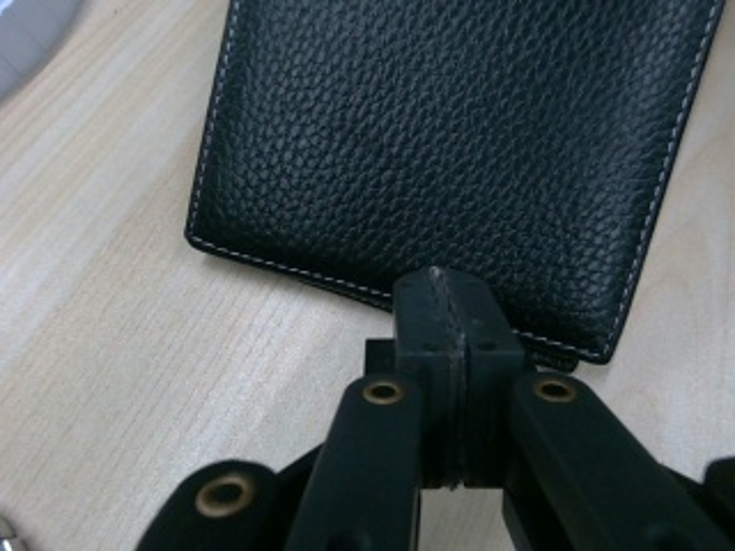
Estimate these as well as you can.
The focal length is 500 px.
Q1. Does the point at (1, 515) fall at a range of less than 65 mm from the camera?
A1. nope

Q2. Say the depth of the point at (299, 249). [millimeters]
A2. I'd say 116 mm.

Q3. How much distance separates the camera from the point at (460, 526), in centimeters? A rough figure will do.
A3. 10 cm.

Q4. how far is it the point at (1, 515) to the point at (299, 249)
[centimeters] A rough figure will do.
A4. approx 8 cm

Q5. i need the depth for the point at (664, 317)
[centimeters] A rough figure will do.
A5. It's about 11 cm away.

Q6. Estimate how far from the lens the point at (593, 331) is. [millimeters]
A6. I'd say 99 mm.

